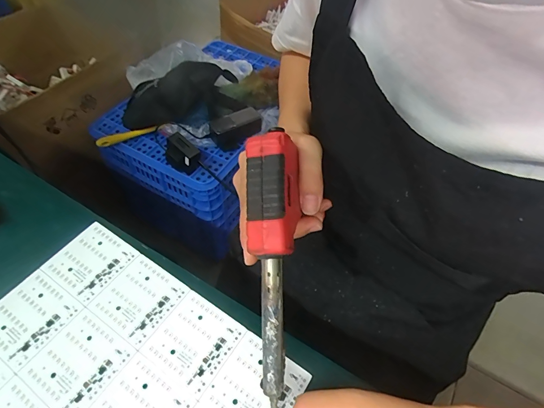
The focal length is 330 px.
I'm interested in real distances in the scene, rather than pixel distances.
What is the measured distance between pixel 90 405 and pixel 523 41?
0.329m

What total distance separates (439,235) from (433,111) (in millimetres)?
86

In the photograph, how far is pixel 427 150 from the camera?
0.195m

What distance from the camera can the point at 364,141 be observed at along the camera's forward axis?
26.3cm

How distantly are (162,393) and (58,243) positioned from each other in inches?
6.26

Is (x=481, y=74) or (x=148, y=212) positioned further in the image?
(x=148, y=212)

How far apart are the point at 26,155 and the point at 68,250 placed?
2.099 ft

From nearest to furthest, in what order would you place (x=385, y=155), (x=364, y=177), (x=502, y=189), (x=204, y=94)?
1. (x=502, y=189)
2. (x=385, y=155)
3. (x=364, y=177)
4. (x=204, y=94)

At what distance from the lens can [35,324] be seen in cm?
24.9

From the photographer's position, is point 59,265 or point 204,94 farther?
point 204,94

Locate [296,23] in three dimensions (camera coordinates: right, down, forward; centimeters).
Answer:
(2.6, -18.7, 34.9)

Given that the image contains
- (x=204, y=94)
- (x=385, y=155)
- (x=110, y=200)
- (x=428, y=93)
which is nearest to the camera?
(x=428, y=93)

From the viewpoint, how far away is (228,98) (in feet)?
2.949

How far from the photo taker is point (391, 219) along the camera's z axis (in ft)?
0.895

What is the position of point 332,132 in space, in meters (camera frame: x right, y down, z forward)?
(0.052, -0.061, 0.286)

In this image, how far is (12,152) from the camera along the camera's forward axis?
0.739 metres

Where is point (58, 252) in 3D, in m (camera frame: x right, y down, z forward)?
(-0.181, 0.041, 0.283)

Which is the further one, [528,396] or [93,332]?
[528,396]

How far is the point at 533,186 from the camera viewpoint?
17.6cm

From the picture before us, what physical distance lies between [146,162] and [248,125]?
0.274m

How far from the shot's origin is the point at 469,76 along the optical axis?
0.645 ft

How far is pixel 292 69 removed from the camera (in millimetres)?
400

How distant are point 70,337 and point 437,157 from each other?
0.279m
